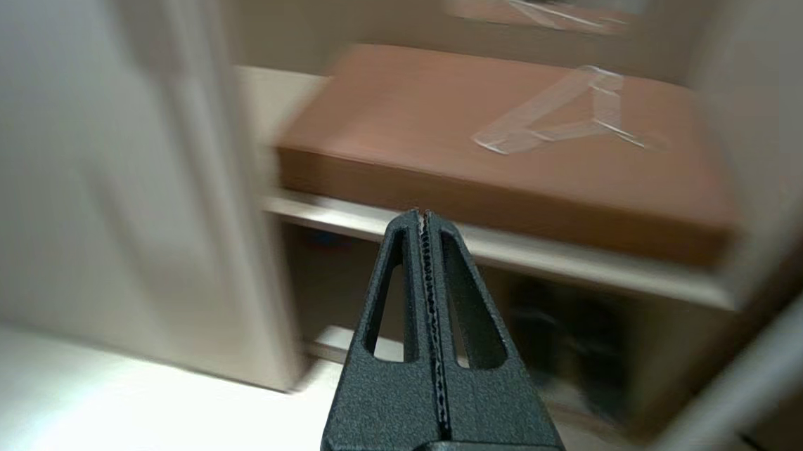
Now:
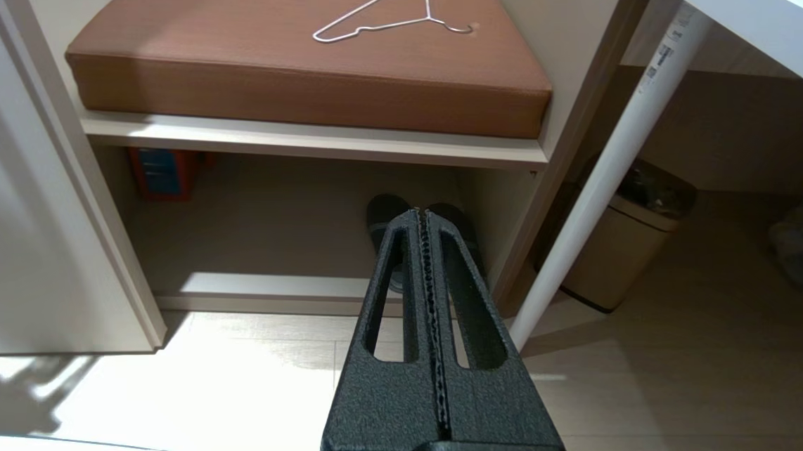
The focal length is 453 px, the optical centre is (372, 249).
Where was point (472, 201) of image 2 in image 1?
[624, 304]
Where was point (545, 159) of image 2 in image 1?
[722, 301]
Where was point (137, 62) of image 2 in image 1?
[321, 158]
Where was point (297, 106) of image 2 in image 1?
[455, 208]
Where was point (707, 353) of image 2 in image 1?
out of view
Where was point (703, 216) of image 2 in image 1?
out of view
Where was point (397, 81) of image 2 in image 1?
[560, 199]
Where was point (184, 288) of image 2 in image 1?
[326, 341]
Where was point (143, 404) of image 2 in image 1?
[270, 440]
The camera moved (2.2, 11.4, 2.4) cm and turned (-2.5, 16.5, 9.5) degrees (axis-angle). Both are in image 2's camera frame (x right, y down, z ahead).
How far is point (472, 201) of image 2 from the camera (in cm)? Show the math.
Match in image 1: (624, 304)
Lens distortion: small
With the camera's turn undone = (624, 304) rotated by (2.5, -16.5, -9.5) degrees = (477, 252)
Shift in y = 252 - 201 = 51 px
Pixels from centre = 252 - 249 = 3 px
Depth = (focal length * move down - pixels from centre * move ahead) / shift = (453 * 11.4 - 3 * 2.4) / 51 = (5164.2 - 7.2) / 51 = 5157 / 51 = 101.1 cm
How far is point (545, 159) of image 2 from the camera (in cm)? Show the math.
Match in image 1: (722, 301)
Lens distortion: too large to triangulate
Depth by eye ≈ 67.0 cm
